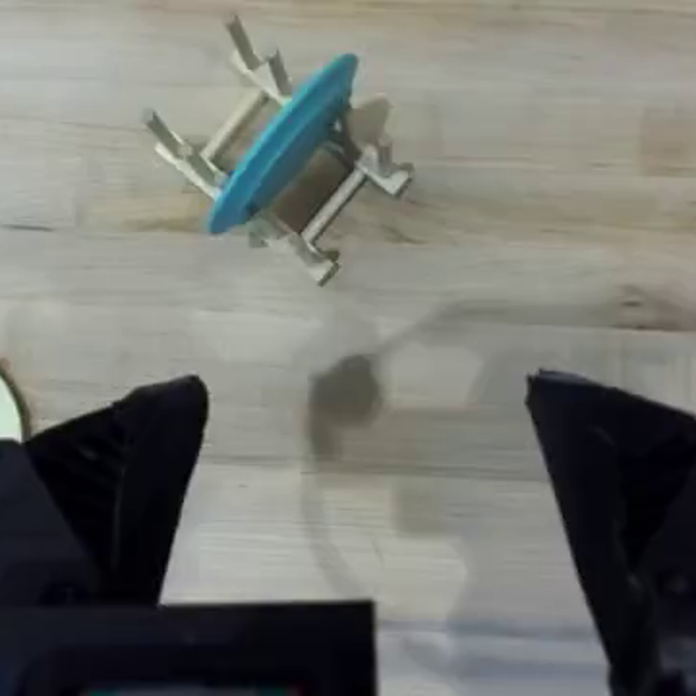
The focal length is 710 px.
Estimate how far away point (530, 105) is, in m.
0.420
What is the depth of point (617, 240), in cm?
41.2
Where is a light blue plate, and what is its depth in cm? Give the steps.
Position in the image: (296, 134)
Edge pixels: (218, 233), (355, 58)
Apparent size = sqrt((355 - 218)**2 + (233 - 58)**2) = 222 px
Real size ~ 10.5 cm
Distance from the camera = focal length * real size / apparent size = 710 * 10.5 / 222 = 33.6 cm
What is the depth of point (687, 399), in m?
0.406
